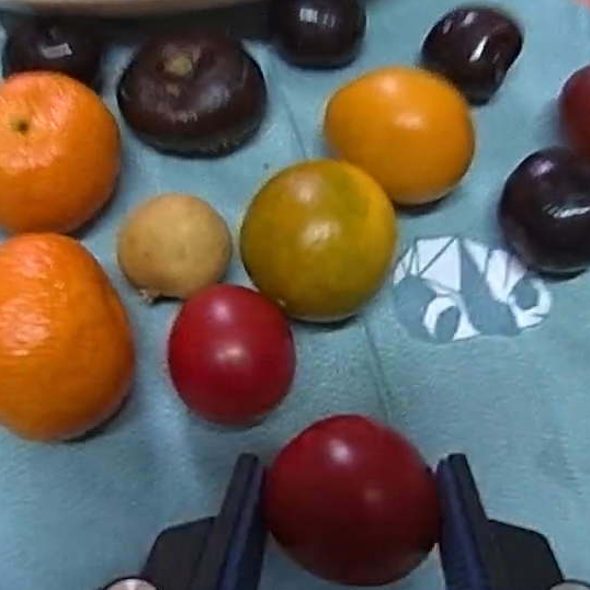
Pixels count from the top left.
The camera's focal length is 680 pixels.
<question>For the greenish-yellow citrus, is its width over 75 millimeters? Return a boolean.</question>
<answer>false</answer>
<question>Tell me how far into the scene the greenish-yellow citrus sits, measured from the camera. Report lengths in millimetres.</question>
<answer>Depth: 152 millimeters.</answer>
